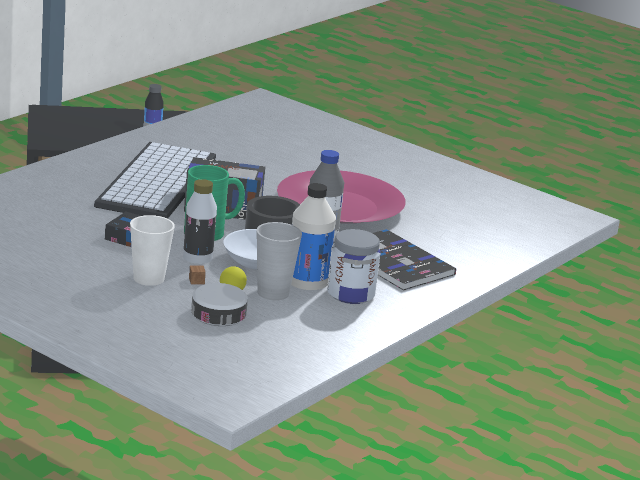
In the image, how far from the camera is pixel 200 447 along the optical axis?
13.360ft

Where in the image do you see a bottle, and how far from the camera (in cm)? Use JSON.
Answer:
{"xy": [314, 239], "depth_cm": 276.7}

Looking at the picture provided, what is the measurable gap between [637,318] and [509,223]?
6.198 ft

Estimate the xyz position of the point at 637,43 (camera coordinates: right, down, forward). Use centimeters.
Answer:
(131.1, -81.2, 725.3)

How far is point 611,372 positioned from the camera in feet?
15.120

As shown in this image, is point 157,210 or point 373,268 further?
point 157,210

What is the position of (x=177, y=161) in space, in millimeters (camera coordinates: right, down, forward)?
(-259, -143, 3189)

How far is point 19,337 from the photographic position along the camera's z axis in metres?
2.612

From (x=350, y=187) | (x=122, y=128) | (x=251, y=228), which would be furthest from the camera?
(x=122, y=128)

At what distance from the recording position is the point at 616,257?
17.318 feet

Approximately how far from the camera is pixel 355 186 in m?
3.184

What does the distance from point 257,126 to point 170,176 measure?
0.360 m

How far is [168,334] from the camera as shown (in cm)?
262.3

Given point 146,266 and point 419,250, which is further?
point 419,250

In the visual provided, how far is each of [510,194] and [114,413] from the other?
134.4 centimetres

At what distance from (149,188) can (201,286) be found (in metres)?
0.418

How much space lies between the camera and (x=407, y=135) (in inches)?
237.46

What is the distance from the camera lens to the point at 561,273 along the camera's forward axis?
16.852 feet
